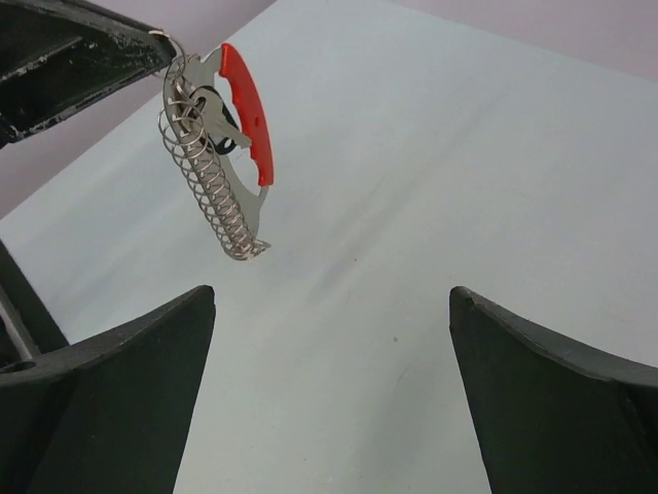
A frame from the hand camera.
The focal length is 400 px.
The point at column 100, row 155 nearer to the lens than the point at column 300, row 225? no
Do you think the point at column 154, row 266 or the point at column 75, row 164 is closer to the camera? point at column 154, row 266
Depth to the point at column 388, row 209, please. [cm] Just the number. 47.6
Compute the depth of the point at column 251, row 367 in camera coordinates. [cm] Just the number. 41.3
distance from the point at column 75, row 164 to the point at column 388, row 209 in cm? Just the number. 50.7
